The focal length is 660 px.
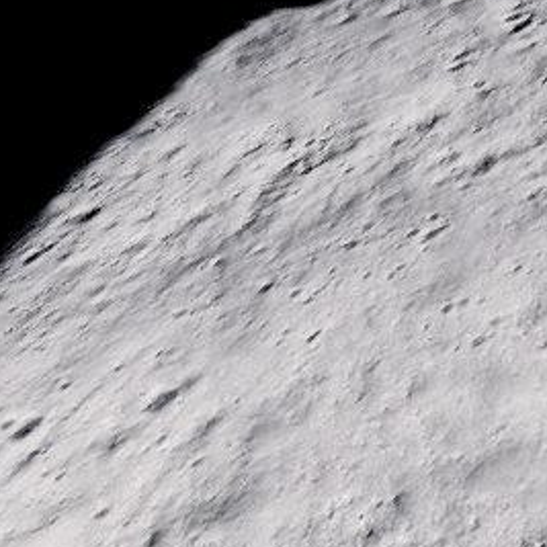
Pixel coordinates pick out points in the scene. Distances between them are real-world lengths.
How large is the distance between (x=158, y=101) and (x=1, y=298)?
11.4m

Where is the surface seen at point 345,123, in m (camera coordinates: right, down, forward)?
(2.13, -4.69, 20.69)

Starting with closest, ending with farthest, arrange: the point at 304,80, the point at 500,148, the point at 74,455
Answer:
1. the point at 74,455
2. the point at 500,148
3. the point at 304,80

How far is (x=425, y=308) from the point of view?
523 inches

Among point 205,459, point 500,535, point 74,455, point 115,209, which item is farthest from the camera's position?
point 115,209

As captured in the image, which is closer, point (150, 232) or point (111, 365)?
point (111, 365)

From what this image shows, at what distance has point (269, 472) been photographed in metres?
11.4

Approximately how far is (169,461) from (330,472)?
325cm

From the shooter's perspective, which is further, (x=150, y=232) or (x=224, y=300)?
(x=150, y=232)

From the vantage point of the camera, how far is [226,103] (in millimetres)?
24601

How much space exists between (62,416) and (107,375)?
1.35 meters

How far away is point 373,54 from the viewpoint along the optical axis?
2452cm

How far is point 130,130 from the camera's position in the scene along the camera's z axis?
25.3 metres

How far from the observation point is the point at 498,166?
16422 millimetres

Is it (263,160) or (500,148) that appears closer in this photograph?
(500,148)

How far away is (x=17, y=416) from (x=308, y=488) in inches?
304

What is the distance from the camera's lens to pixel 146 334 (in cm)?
1569

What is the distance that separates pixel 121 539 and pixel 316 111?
49.9 ft

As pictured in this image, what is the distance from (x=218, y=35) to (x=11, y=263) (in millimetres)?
16273

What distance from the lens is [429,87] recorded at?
2110 cm

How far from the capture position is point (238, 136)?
22340 millimetres

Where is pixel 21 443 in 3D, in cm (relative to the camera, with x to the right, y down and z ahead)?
(-564, 376, 1416)

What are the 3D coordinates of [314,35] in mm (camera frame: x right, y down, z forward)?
(1584, -10014, 27649)
